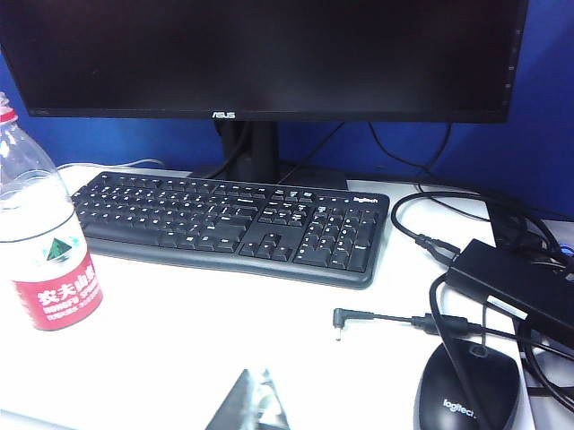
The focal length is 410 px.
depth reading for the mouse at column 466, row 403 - 26.1 cm
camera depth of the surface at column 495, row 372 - 28.2 cm
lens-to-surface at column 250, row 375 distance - 33.6 cm
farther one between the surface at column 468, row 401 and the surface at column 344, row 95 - the surface at column 344, row 95
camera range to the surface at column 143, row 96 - 51.0 cm
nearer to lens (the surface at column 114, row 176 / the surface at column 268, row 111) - the surface at column 268, row 111
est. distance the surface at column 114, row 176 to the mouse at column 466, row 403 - 55.1 cm
